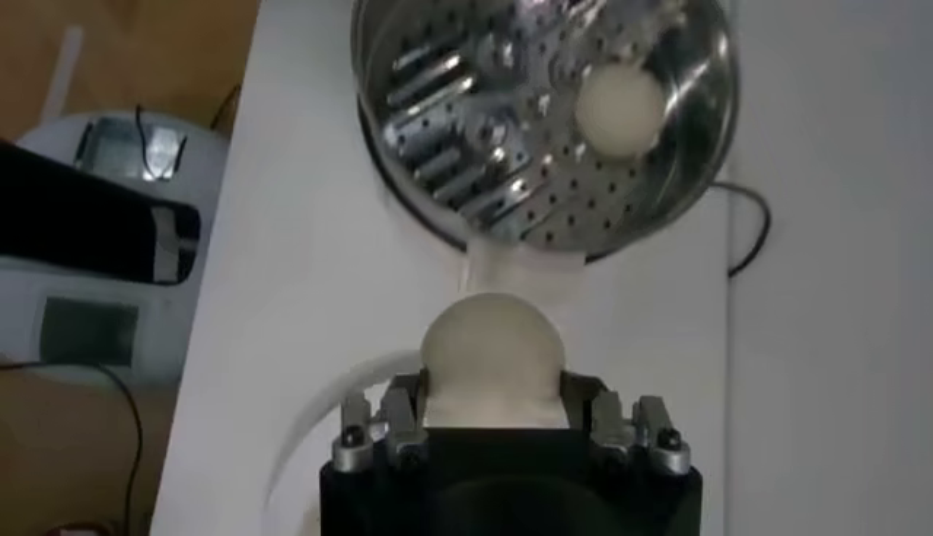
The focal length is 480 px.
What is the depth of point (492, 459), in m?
0.149
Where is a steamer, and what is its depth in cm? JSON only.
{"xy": [438, 131], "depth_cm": 39.5}
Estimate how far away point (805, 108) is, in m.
0.514
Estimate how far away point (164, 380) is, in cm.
95.6
